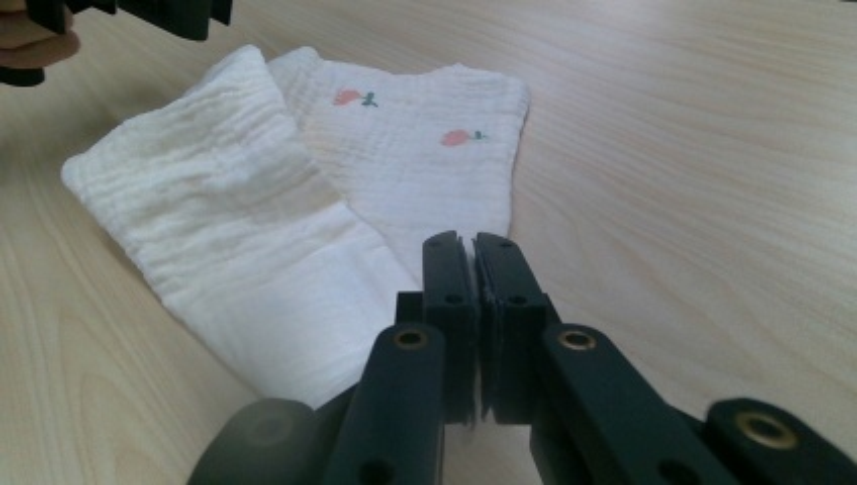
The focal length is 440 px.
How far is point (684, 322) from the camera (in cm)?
15.5
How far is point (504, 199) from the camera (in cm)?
20.1
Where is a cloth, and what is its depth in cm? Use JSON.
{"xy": [269, 233], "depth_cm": 19.7}
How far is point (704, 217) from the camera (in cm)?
18.1
